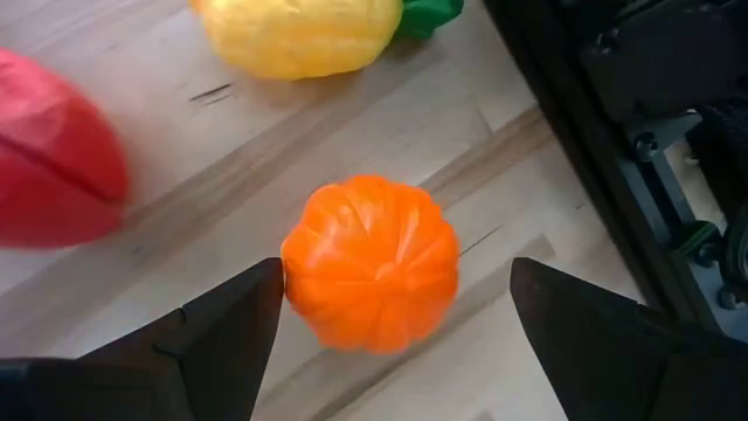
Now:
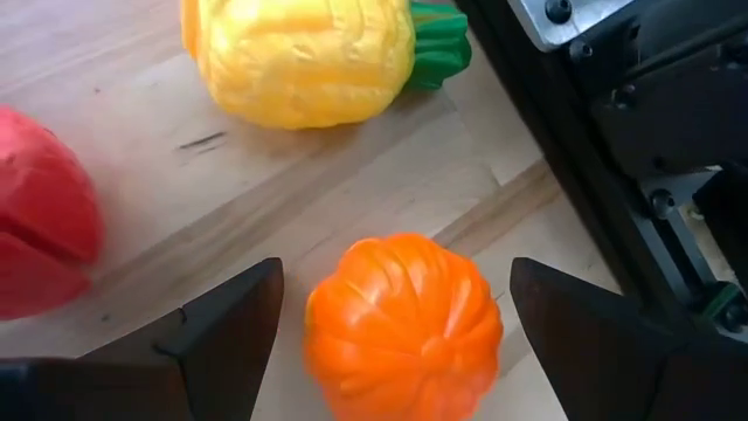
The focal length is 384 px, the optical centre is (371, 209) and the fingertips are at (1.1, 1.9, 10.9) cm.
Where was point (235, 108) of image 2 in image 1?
[236, 61]
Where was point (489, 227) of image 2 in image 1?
[480, 171]
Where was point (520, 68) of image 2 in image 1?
[514, 16]
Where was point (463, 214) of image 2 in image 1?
[454, 159]
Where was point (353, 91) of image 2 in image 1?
[343, 43]
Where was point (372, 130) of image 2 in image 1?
[368, 78]
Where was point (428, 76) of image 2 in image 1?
[420, 25]
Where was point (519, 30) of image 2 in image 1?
out of view
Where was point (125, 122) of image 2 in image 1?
[141, 75]
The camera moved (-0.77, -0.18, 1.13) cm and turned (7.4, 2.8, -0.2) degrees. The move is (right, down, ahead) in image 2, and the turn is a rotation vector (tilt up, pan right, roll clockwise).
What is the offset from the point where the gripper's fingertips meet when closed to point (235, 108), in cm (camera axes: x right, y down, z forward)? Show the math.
Match in image 1: (236, 61)
Lens distortion: small
Without the rotation = (236, 61) rotated by (-7.4, -2.8, 0.2) degrees = (221, 113)
Shift in x = 221 − 235 = -14 px
Pixels from centre = 221 − 371 = -150 px
Depth = (focal length × move right − pixels from centre × move ahead) / shift = (384 × (-0.77) − (-150) × 1.13) / (-14) = (-295.68 − (-169.5)) / (-14) = -126.18 / (-14) = 9.0 cm
Right of the camera = (x − centre x) × depth / focal length = (235 − 371) × 9.0 / 384 = -3.2 cm
Down from the camera = (y − centre y) × depth / focal length = (108 − 209) × 9.0 / 384 = -2.4 cm
From the fingertips = (right, down, depth) − fingertips = (-3.2, -2.4, 9.0) − (1.1, 1.9, 10.9) = (-4.3, -4.3, -1.9) cm
Between the fingers? no
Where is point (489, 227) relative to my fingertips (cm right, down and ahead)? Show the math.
Match in image 1: (480, 171)
Lens distortion: small
Without the rotation = (480, 171) rotated by (-7.4, -2.8, 0.2) degrees = (460, 221)
Shift in x = 460 − 489 = -29 px
Pixels from centre = 460 − 371 = 89 px
Depth = (focal length × move right − pixels from centre × move ahead) / shift = (384 × (-0.77) − 89 × 1.13) / (-29) = (-295.68 − 100.57) / (-29) = -396.25 / (-29) = 13.7 cm
Right of the camera = (x − centre x) × depth / focal length = (489 − 371) × 13.7 / 384 = 4.2 cm
Down from the camera = (y − centre y) × depth / focal length = (227 − 209) × 13.7 / 384 = 0.6 cm
From the fingertips = (right, down, depth) − fingertips = (4.2, 0.6, 13.7) − (1.1, 1.9, 10.9) = (3.1, -1.3, 2.8) cm
Between the fingers? no
